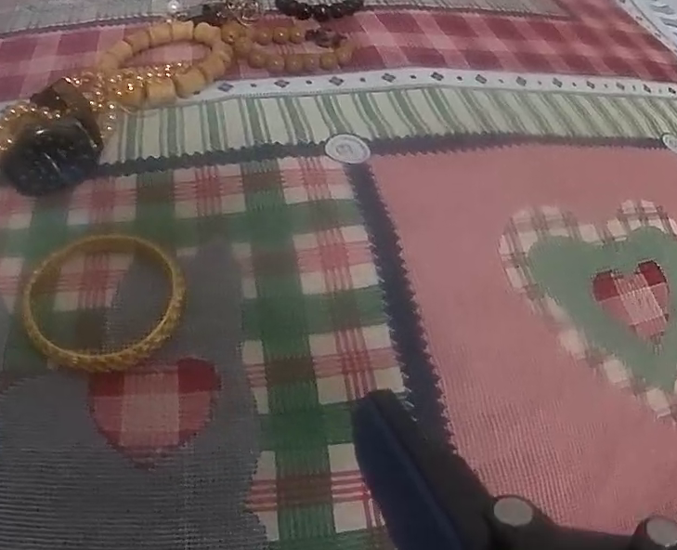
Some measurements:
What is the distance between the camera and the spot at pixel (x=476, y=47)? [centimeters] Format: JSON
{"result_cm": 38.2}
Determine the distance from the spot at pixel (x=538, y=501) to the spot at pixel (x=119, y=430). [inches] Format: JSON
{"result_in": 6.0}
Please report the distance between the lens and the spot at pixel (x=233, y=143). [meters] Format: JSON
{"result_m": 0.282}
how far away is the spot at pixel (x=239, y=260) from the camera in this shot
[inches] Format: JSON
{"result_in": 9.3}
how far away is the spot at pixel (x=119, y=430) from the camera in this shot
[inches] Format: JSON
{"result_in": 7.2}
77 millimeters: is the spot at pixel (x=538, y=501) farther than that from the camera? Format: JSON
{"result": true}
